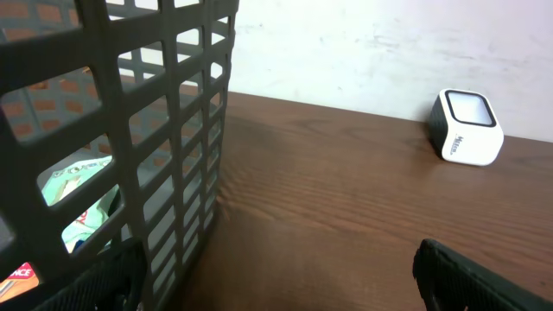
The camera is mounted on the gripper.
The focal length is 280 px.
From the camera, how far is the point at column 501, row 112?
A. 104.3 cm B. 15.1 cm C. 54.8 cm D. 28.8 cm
C
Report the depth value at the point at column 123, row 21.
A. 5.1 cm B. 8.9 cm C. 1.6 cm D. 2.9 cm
B
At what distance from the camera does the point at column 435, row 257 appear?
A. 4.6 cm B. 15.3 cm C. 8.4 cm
C
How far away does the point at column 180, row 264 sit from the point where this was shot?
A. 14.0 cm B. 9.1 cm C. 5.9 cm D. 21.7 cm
D
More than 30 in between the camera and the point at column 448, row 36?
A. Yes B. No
B
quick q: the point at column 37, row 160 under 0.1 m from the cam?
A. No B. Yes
B
